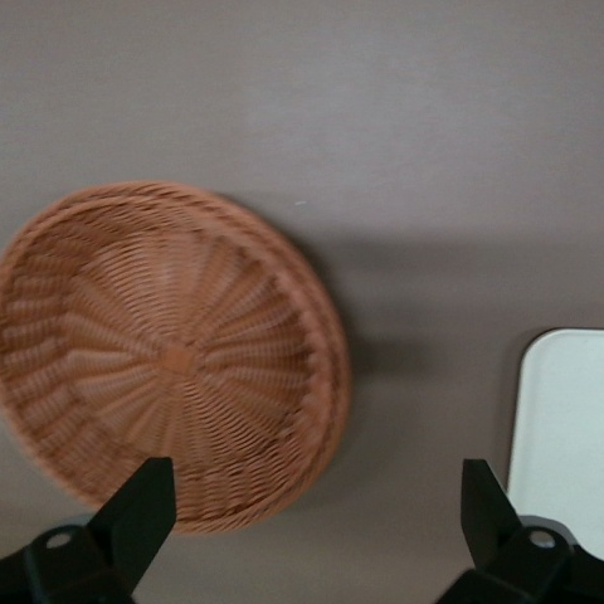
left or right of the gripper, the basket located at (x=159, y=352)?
left

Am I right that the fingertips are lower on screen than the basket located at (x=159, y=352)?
yes

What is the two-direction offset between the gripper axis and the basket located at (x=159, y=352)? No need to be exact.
left: 16 centimetres, then down: 3 centimetres

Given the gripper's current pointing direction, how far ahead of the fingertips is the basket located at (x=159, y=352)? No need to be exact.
25 centimetres

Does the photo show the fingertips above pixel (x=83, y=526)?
yes

